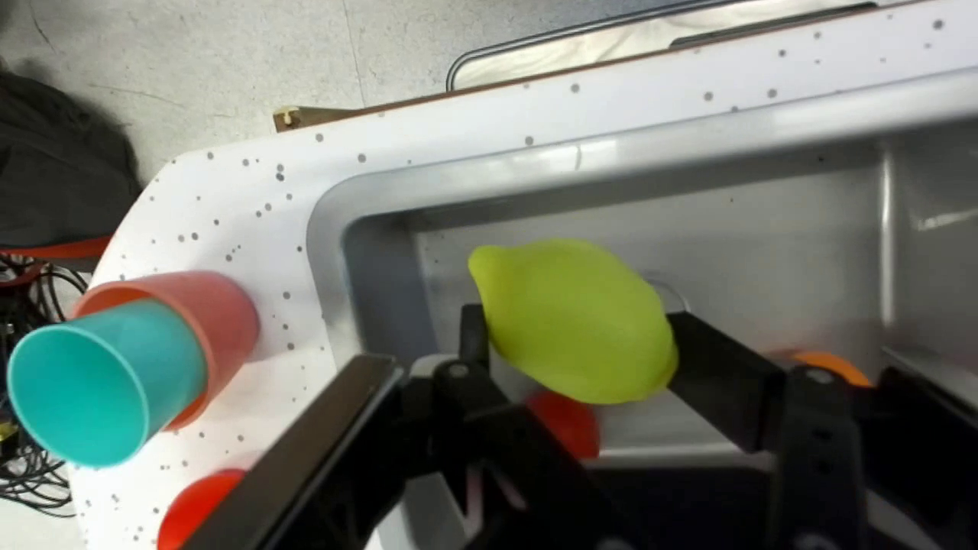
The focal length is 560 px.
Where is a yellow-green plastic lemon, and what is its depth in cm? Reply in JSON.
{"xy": [569, 312], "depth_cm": 14.3}
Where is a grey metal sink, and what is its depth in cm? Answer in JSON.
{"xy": [748, 237], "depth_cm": 24.7}
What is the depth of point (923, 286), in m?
0.221
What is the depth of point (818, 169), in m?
0.235
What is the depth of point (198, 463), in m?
0.261
